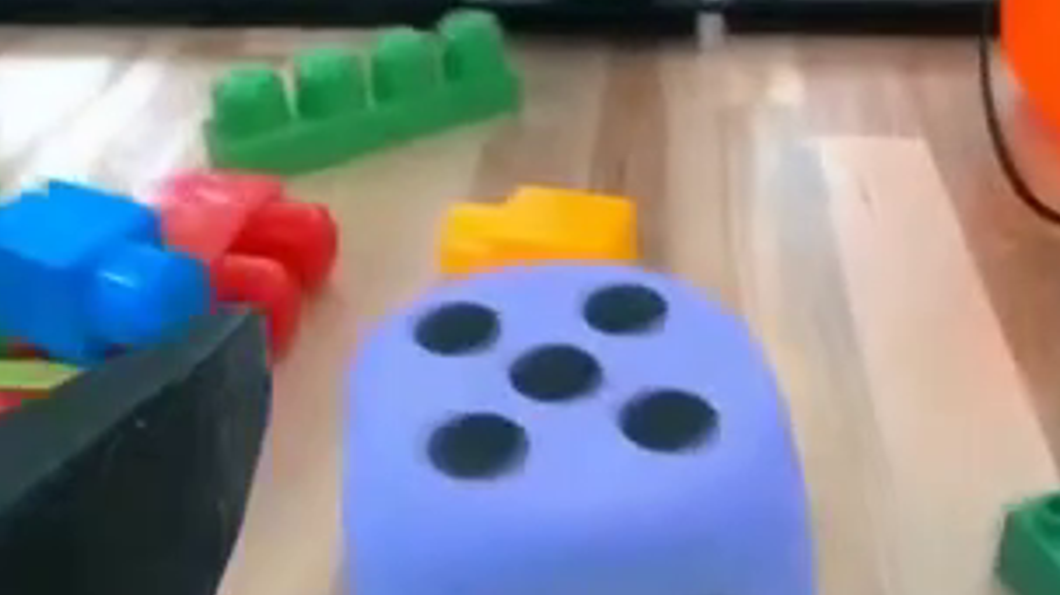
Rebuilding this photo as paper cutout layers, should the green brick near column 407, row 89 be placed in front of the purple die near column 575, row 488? no
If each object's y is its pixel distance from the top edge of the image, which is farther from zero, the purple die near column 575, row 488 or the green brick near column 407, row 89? the purple die
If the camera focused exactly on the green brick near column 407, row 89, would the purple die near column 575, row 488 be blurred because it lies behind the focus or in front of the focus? in front of the focus
